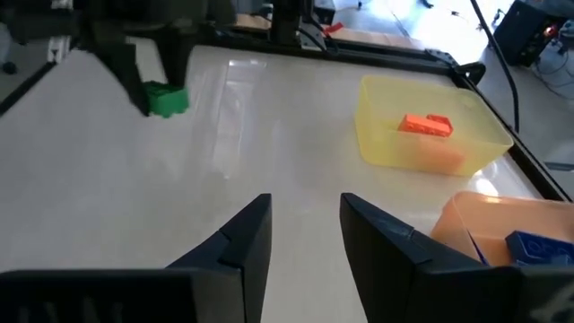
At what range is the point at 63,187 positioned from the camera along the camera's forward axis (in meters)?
0.304

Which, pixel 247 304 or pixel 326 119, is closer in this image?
pixel 247 304

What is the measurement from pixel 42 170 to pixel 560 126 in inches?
116.68

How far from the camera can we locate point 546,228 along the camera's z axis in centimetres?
31.9

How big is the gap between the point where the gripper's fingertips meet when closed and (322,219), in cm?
22.1

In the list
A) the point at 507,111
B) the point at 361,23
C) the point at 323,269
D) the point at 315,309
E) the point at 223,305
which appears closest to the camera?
the point at 223,305

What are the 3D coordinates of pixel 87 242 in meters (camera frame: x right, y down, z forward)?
(-0.184, 0.078, 0.268)

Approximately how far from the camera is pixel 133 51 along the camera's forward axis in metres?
0.249

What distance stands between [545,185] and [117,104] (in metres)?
0.605

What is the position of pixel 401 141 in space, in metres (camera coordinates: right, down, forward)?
(0.144, -0.021, 0.360)

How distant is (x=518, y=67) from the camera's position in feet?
9.186

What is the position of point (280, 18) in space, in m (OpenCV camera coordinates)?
(-0.009, -0.265, 0.550)

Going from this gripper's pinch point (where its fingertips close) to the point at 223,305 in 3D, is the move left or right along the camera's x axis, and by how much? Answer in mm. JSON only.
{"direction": "left", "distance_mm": 20}

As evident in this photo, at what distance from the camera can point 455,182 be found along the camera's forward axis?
39.2 cm

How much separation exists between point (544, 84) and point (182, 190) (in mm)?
3437

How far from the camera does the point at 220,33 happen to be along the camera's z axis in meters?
0.558

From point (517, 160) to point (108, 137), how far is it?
58.0 cm

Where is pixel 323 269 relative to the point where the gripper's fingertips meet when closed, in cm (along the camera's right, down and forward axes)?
(2.6, 8.9, 17.3)

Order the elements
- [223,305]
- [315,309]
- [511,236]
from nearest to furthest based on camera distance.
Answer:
[223,305] → [315,309] → [511,236]

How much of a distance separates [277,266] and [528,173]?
39.7cm

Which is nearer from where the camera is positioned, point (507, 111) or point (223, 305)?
point (223, 305)

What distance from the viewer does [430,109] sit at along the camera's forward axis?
0.471 metres

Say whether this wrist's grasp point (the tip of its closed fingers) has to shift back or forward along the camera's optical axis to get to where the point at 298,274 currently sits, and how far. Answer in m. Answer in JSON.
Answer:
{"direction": "forward", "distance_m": 0.166}

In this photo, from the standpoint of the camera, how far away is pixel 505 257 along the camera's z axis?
0.312 metres

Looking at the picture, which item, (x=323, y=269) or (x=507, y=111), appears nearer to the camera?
(x=323, y=269)

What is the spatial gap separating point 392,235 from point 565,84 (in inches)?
139.76

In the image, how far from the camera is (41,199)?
291 mm
